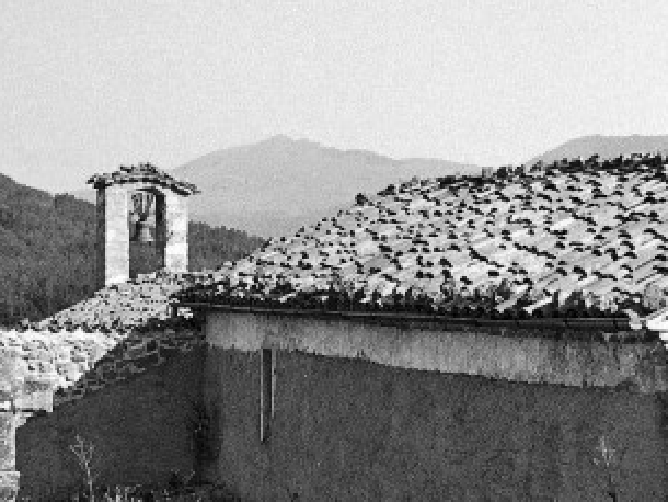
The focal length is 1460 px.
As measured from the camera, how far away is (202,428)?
63.2 ft

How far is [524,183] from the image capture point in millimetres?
17794

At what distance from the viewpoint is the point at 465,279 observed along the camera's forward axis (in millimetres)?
13260

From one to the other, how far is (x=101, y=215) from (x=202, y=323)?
238 inches

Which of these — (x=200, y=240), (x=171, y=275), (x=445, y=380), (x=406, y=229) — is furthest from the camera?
(x=200, y=240)

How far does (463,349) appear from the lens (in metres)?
12.7

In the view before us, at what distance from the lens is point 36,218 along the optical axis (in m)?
50.5

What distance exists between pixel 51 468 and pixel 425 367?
6.99 meters

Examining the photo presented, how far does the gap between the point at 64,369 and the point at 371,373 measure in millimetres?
5859

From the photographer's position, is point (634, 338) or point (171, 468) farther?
point (171, 468)

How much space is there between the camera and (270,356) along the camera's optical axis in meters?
17.1

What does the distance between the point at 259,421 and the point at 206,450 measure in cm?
211

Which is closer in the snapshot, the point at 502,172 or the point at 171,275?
the point at 502,172

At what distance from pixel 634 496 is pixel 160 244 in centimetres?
1612

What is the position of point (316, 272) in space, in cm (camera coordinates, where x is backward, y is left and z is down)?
(-1687, 19, 25)

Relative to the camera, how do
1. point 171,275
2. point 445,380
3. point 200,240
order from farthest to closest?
point 200,240
point 171,275
point 445,380

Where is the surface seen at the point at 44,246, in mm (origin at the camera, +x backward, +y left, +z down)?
(-45720, 8725, -138)

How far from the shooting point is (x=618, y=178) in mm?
16071

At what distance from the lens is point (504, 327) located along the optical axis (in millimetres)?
11979

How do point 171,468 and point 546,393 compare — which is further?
point 171,468

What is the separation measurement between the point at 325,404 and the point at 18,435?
16.5 feet

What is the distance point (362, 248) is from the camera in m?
17.5

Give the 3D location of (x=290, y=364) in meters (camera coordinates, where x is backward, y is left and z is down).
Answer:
(-16.45, 0.48, 1.27)
